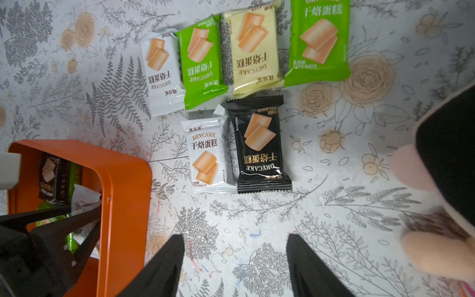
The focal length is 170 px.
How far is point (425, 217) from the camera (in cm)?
13.4
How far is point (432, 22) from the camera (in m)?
0.126
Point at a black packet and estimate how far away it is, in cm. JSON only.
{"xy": [263, 175], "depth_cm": 15.9}
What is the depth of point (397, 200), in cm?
13.9
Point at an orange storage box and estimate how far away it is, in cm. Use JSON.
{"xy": [117, 173], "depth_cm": 17.9}
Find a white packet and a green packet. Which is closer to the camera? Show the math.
White packet: pixel (205, 131), depth ≈ 17.4 cm
Green packet: pixel (320, 19), depth ≈ 13.4 cm
Compare the depths: 13.4 < 17.4
Closer: green packet
